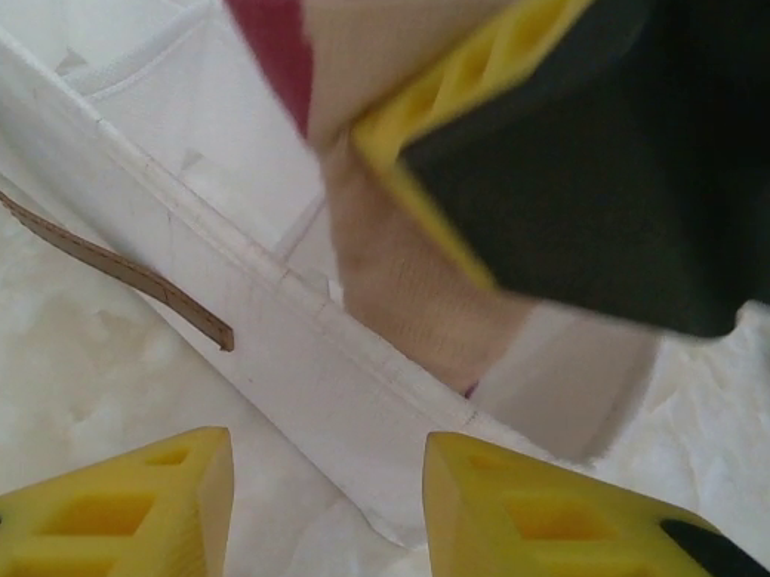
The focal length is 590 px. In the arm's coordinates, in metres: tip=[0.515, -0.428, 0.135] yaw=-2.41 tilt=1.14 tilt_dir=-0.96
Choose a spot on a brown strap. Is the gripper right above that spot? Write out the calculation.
Brown strap: at (138, 277)
Spot straight below the gripper: (234, 571)
Offset right in the image ≈ -0.042 m
Offset up in the image ≈ 0.066 m
Image right, in the arm's axes = (cos(yaw), sin(yaw)) = (cos(-2.41), sin(-2.41)) = (-0.744, -0.668)
Image up, in the arm's axes = (-sin(yaw), cos(yaw)) = (0.668, -0.744)
Move = offset right × image right + offset up × image up = -0.042 × (-0.744, -0.668) + 0.066 × (0.668, -0.744) = (0.075, -0.021) m
Target = tip + move = (0.515, -0.428) + (0.075, -0.021) = (0.590, -0.449) m
Distance to move = √(0.075² + (-0.021)²) = 0.078 m
Lined up (within 0.02 m)? 0.078 ≥ 0.02, so no
